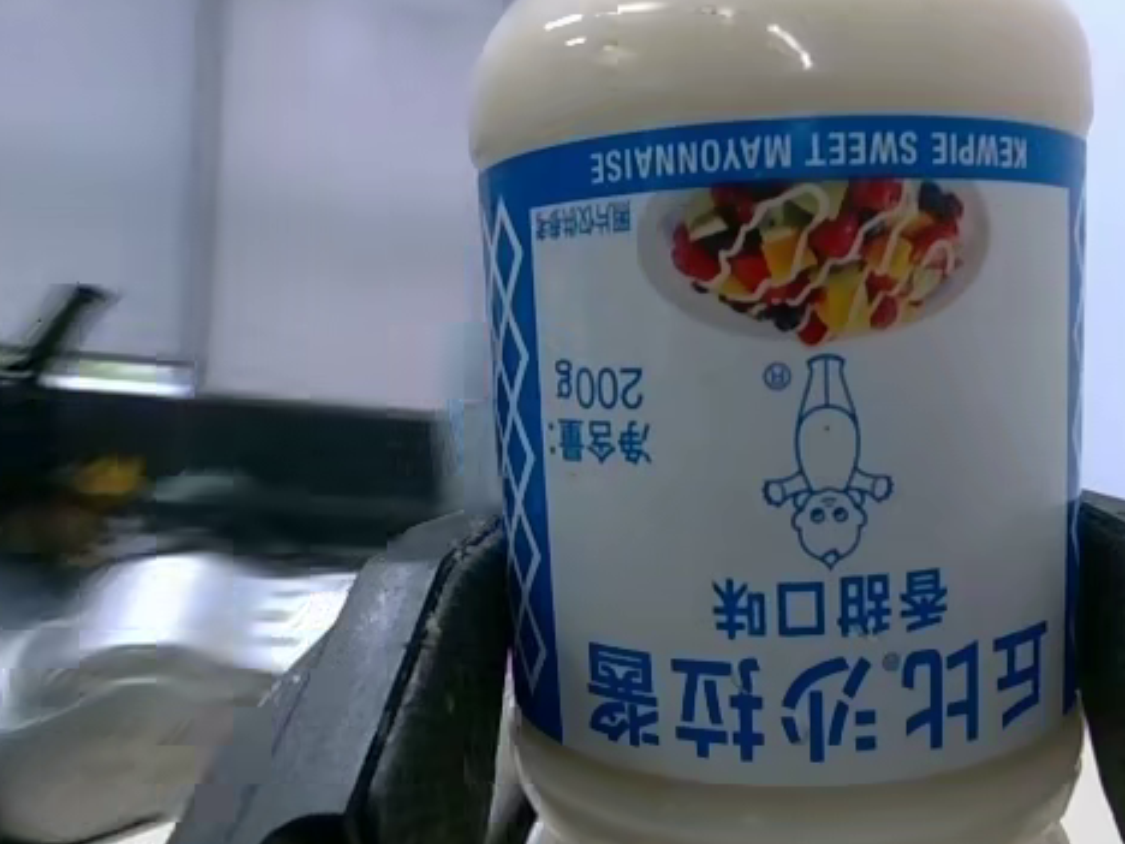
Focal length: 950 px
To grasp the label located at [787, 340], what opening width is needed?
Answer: 2.0 in
